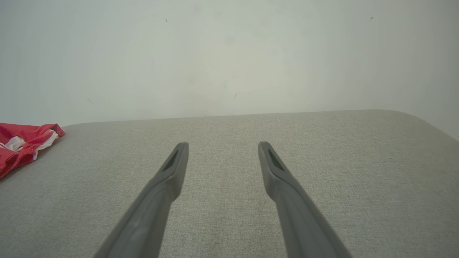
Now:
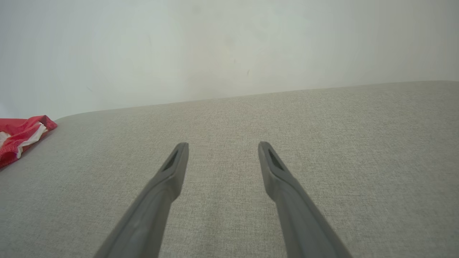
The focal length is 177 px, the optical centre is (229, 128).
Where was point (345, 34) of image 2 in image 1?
[312, 71]
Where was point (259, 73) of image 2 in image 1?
[244, 96]
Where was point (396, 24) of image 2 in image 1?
[351, 65]
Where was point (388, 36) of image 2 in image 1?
[346, 73]
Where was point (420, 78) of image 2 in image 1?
[372, 106]
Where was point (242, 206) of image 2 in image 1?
[227, 193]
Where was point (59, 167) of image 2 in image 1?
[78, 167]
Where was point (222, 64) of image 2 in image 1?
[214, 87]
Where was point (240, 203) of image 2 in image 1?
[225, 191]
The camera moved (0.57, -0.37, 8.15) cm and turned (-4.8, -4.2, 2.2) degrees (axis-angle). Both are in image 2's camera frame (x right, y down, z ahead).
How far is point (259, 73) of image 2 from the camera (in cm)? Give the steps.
Match in image 1: (244, 96)
Lens distortion: small
Corrected for the turn = (244, 96) rotated by (4.8, 4.2, -2.2) degrees = (256, 79)
Shift in y = 79 - 73 = 6 px, too small to triangulate
Depth ≈ 48.1 cm
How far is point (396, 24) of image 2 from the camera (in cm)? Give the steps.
Match in image 1: (351, 65)
Lens distortion: too large to triangulate
Depth ≈ 36.8 cm
